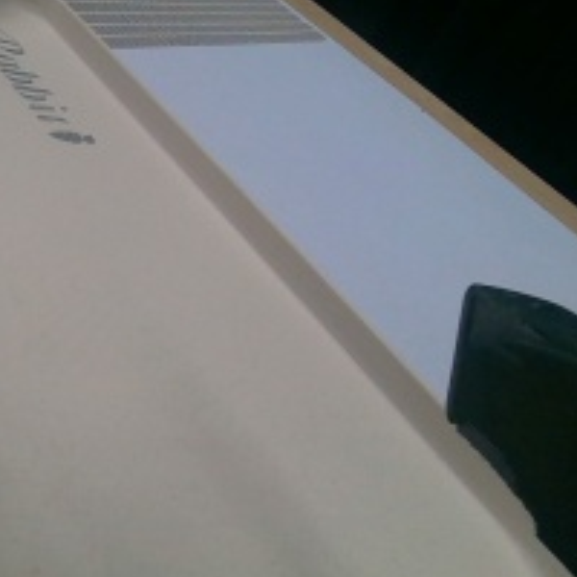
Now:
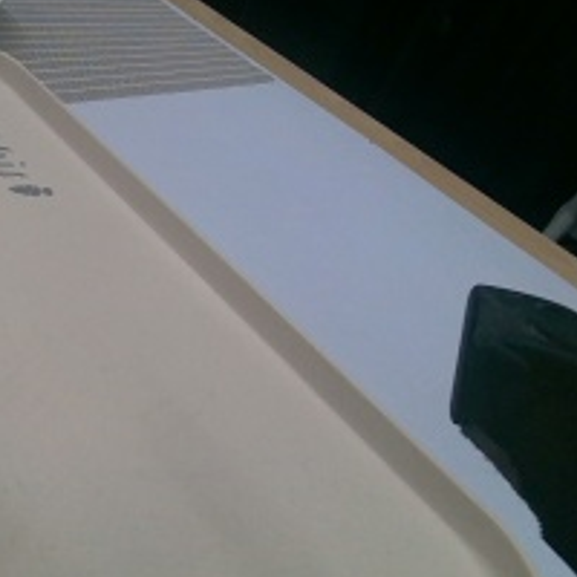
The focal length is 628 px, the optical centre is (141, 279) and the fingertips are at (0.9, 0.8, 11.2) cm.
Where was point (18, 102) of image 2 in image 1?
[60, 42]
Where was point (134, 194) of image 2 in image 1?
[178, 147]
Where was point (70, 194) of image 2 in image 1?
[112, 143]
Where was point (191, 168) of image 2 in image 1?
[238, 125]
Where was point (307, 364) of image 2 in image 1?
[351, 336]
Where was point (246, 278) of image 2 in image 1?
[293, 242]
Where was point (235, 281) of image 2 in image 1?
[280, 244]
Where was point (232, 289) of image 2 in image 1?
[277, 253]
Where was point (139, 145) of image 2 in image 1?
[185, 97]
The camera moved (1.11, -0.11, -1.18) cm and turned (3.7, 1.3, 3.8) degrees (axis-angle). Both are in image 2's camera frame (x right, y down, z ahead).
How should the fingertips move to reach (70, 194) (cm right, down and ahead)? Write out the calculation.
Same point in image 1: (112, 143)
Lens distortion: small
Without the rotation = (112, 143) rotated by (-3.7, -1.3, -3.8) degrees = (91, 187)
Disparity in x = 91 - 70 = 21 px
Pixels from centre = 91 - 141 = -50 px
Depth = (focal length * move right - pixels from centre * move ahead) / disparity = (628 * 1.11 - (-50) * (-1.18)) / 21 = (697.08 - 59) / 21 = 638.08 / 21 = 30.4 cm
Right of the camera = (x - centre x) * depth / focal length = (70 - 141) * 30.4 / 628 = -3.4 cm
Down from the camera = (y - centre y) * depth / focal length = (194 - 279) * 30.4 / 628 = -4.1 cm
Offset = (right, down, depth) - fingertips = (-3.4, -4.1, 30.4) - (0.9, 0.8, 11.2) = (-4.3, -4.9, 19.2) cm
Between the fingers? no
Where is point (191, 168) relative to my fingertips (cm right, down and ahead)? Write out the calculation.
Same point in image 1: (238, 125)
Lens distortion: small
Without the rotation = (238, 125) rotated by (-3.7, -1.3, -3.8) degrees = (213, 162)
Disparity in x = 213 - 191 = 22 px
Pixels from centre = 213 - 141 = 72 px
Depth = (focal length * move right - pixels from centre * move ahead) / disparity = (628 * 1.11 - 72 * (-1.18)) / 22 = (697.08 - (-84.96)) / 22 = 782.04 / 22 = 35.5 cm
Right of the camera = (x - centre x) * depth / focal length = (191 - 141) * 35.5 / 628 = 2.8 cm
Down from the camera = (y - centre y) * depth / focal length = (168 - 279) * 35.5 / 628 = -6.3 cm
Offset = (right, down, depth) - fingertips = (2.8, -6.3, 35.5) - (0.9, 0.8, 11.2) = (1.9, -7.1, 24.3) cm
Between the fingers? no
